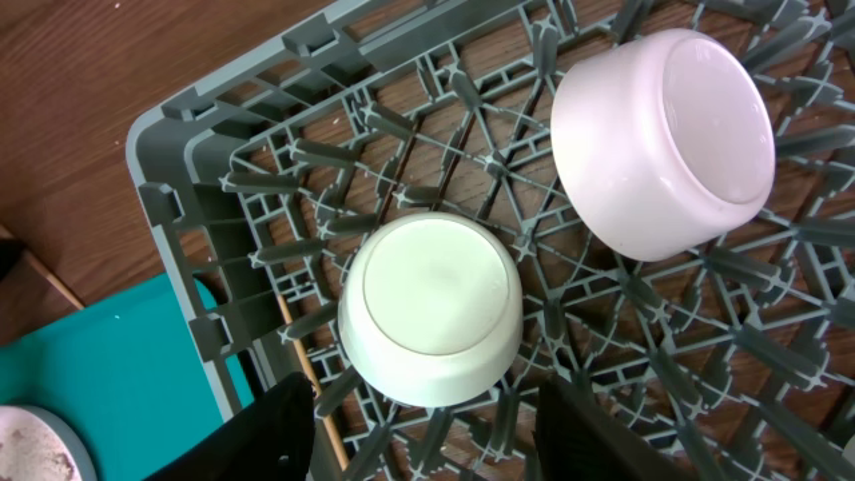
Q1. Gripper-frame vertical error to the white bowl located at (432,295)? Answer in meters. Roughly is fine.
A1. The up/down move of the end effector in its own frame that lines it up with the white bowl located at (432,295) is 0.06 meters down.

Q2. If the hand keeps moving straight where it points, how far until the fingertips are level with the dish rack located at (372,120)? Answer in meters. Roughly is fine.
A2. In the gripper's forward direction, the gap from the tips to the dish rack located at (372,120) measures 0.18 meters.

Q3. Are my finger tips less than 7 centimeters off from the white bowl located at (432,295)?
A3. No

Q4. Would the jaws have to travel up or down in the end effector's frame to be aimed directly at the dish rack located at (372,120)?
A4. To aim directly at the dish rack located at (372,120), the end effector must shift, in its own frame, up.

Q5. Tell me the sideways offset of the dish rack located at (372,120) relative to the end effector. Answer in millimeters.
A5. The left/right displacement of the dish rack located at (372,120) relative to the tool tip is 31 millimeters to the left.

